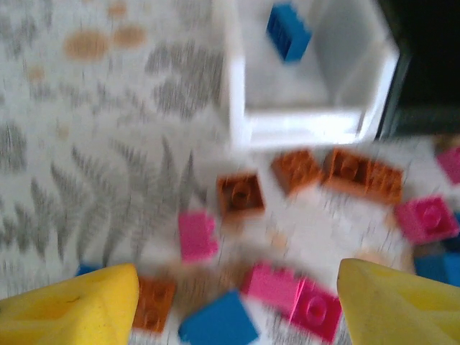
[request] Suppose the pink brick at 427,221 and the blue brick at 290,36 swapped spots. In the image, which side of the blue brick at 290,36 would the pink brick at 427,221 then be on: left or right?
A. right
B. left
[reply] B
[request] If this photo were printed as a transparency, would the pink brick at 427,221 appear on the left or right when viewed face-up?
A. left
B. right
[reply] B
